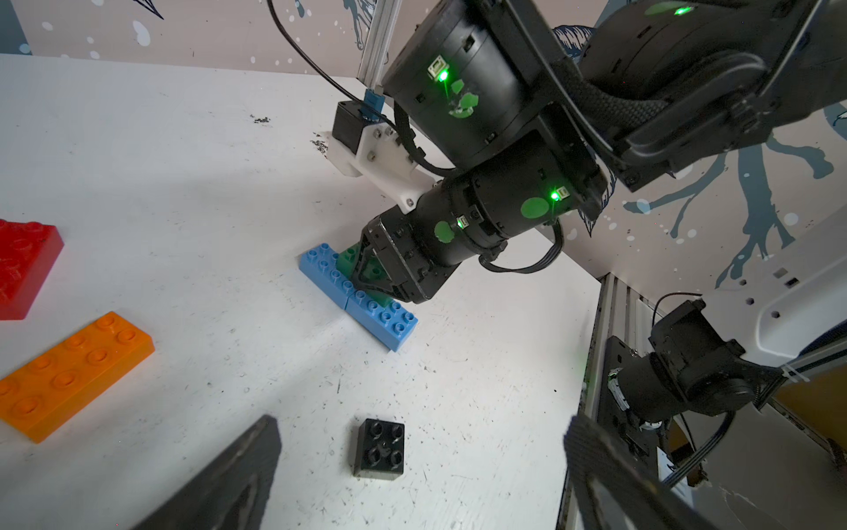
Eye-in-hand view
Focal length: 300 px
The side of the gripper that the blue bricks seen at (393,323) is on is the left.
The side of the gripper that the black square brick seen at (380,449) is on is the left.
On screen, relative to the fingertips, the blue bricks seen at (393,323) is higher.
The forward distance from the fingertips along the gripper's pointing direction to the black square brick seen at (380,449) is 7 cm.
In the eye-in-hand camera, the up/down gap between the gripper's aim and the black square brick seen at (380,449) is 12 cm down.
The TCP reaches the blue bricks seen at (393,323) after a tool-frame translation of 3 cm left, 9 cm down and 17 cm forward.
